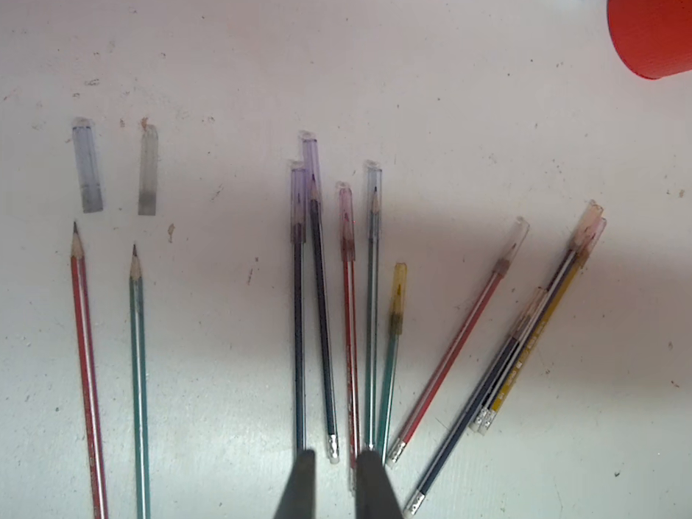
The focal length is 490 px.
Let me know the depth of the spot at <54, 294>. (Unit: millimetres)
282 mm
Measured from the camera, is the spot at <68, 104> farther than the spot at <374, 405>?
No
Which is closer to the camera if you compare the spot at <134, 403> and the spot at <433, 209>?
The spot at <134, 403>
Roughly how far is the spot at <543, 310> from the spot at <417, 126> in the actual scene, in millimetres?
176 mm
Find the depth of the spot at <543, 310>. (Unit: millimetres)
413 mm
